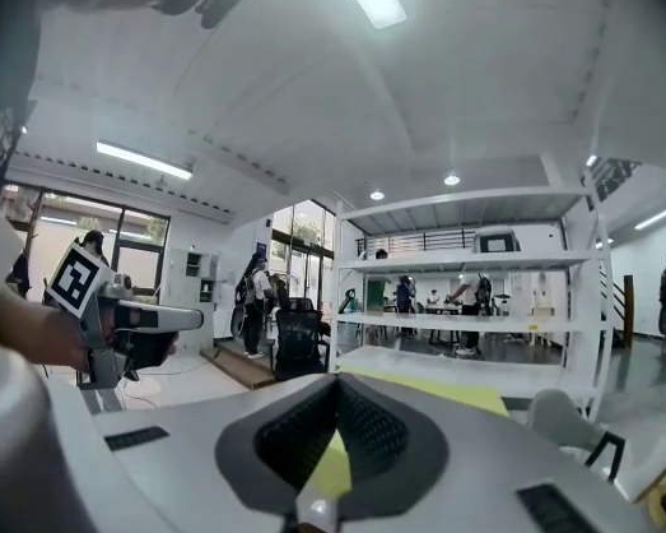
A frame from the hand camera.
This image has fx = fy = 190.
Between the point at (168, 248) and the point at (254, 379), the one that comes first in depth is the point at (254, 379).
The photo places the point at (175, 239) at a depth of 335 cm.
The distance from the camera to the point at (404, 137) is 165 cm.
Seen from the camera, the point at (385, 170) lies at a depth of 213 cm.
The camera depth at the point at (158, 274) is 316 cm.
